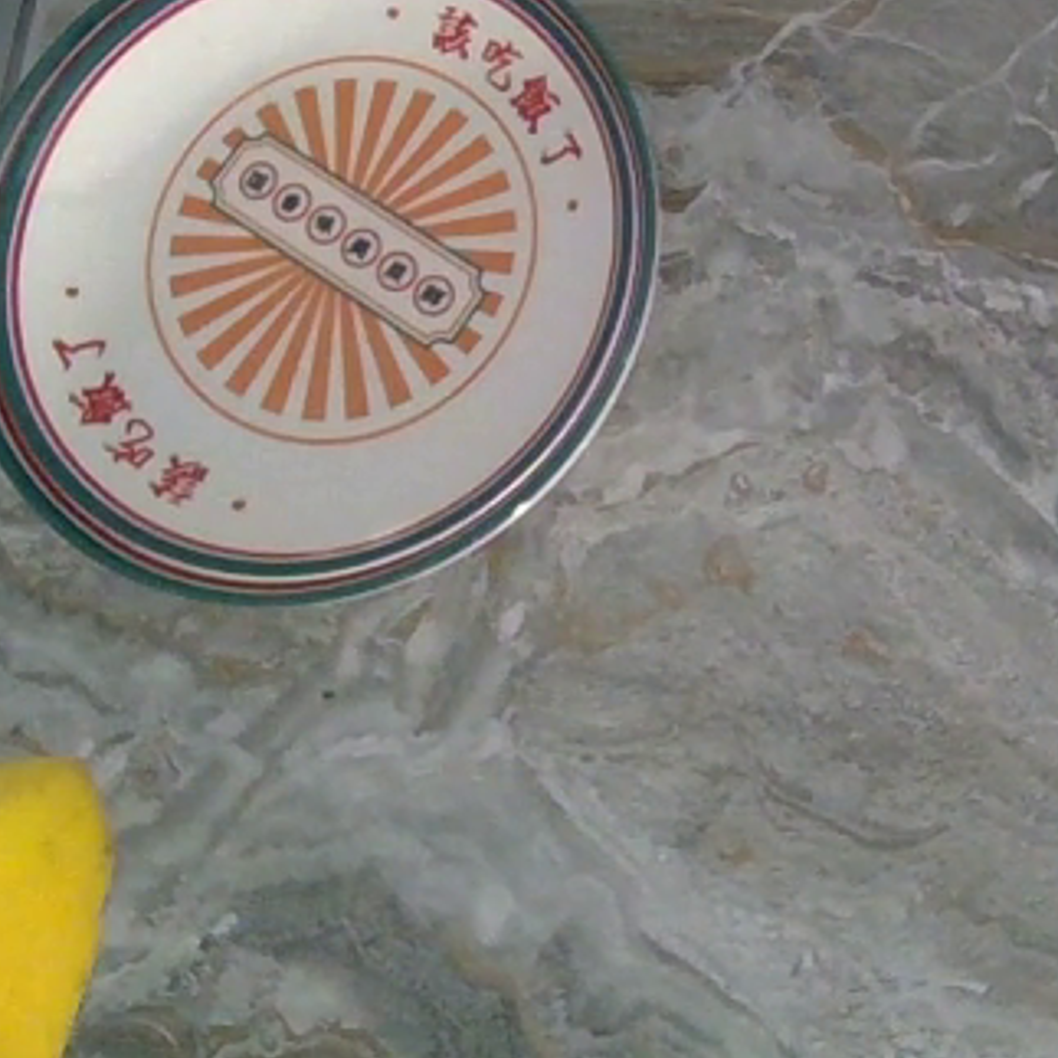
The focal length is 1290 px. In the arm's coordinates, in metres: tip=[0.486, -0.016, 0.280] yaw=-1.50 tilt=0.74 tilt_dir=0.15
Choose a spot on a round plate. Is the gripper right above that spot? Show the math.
Round plate: pixel (309, 230)
Where the gripper would land: (817, 753)
Error right in the image ≈ -0.137 m
Error up in the image ≈ 0.140 m
Image right, in the arm's axes = (cos(yaw), sin(yaw)) = (cos(-1.50), sin(-1.50)) = (0.071, -0.997)
Image up, in the arm's axes = (-sin(yaw), cos(yaw)) = (0.997, 0.071)
Move = error right * image right + error up * image up = -0.137 * (0.071, -0.997) + 0.140 * (0.997, 0.071) = (0.130, 0.147) m
Target = tip + move = (0.486, -0.016) + (0.130, 0.147) = (0.616, 0.131) m
Length of the move = sqrt(0.130^2 + 0.147^2) = 0.196 m
Lined up (within 0.02 m)? 0.196 >= 0.02, so no
